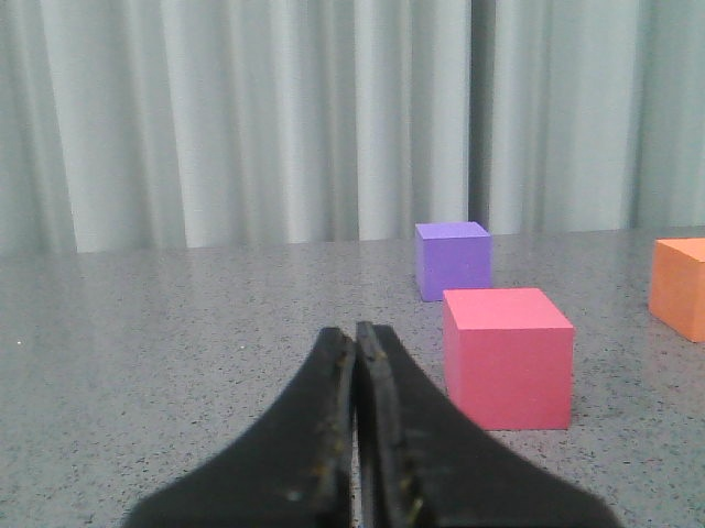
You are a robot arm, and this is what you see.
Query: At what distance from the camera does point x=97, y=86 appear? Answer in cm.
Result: 69 centimeters
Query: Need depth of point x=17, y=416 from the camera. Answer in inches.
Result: 13 inches
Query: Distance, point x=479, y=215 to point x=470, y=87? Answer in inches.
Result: 7 inches
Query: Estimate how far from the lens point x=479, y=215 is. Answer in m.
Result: 0.75 meters
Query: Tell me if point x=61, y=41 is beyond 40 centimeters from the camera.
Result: yep
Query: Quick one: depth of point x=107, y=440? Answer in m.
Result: 0.31 meters
